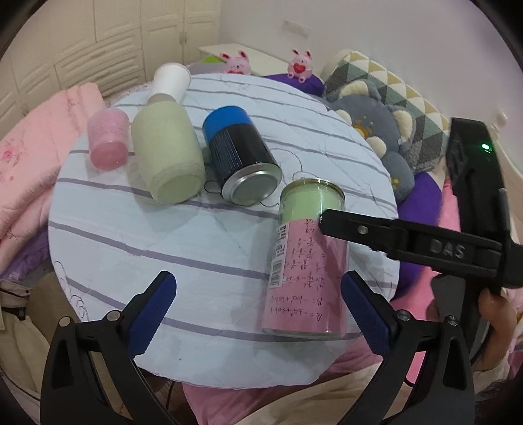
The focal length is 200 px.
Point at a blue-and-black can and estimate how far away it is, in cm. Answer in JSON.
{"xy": [242, 157], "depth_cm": 18.2}
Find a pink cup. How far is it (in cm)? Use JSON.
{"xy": [108, 144], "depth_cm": 18.6}
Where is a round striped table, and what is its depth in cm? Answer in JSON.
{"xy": [131, 229], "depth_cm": 18.5}
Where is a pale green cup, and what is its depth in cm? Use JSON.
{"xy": [170, 154], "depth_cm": 17.2}
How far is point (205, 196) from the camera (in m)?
0.221
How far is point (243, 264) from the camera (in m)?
0.189
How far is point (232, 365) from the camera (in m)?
0.139
